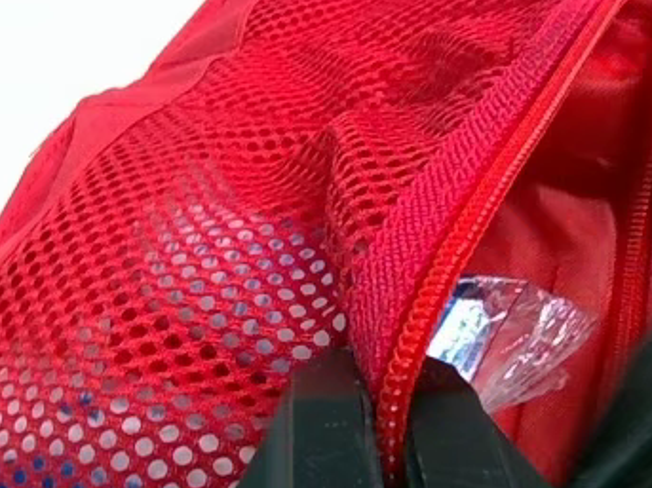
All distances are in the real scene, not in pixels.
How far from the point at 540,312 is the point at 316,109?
0.057m

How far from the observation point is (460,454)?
6.7cm

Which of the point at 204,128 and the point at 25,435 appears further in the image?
the point at 204,128

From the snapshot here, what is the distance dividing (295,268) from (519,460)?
0.174 feet

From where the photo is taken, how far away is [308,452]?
0.066 metres

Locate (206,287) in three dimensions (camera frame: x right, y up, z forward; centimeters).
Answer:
(-1.8, -0.7, 11.3)

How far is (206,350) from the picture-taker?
10.7 cm

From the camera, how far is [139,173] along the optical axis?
0.131 meters

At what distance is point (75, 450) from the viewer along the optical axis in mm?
98

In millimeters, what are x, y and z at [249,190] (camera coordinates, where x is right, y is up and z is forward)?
(-13, 9, 127)

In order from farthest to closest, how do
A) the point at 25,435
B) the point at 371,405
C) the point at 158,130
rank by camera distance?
the point at 158,130 → the point at 25,435 → the point at 371,405

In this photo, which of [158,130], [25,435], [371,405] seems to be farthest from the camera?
[158,130]

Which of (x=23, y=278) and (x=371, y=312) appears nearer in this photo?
(x=371, y=312)

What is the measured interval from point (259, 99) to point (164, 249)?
0.046m

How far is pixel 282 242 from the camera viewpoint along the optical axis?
0.384 ft

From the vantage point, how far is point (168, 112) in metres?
0.149

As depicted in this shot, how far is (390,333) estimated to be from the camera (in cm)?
7.5

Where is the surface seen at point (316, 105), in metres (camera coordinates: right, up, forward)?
(-0.002, 0.027, 0.148)

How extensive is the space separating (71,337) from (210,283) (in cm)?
2.2

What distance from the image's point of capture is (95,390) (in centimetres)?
10.2

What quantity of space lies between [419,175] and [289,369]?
0.031 m
